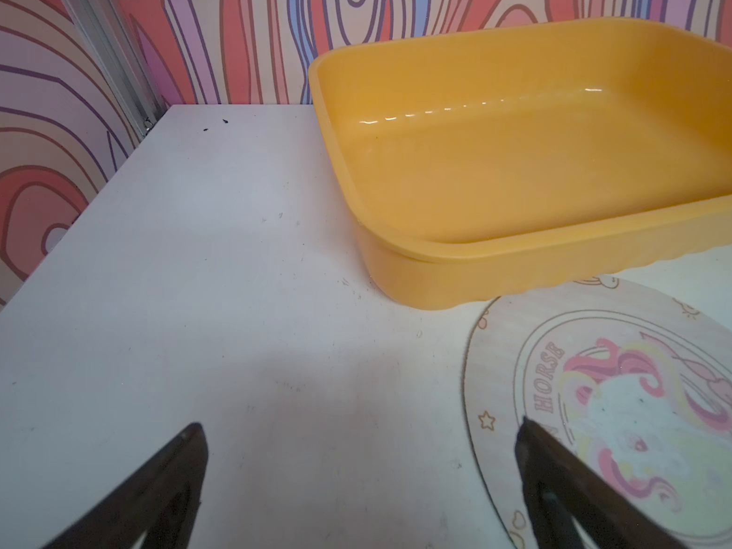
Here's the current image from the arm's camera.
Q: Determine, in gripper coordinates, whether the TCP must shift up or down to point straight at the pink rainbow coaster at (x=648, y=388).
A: down
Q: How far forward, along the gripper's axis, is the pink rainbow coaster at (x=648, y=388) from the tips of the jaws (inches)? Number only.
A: 2.3
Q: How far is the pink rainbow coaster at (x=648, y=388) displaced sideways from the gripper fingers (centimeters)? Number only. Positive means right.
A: 15.5
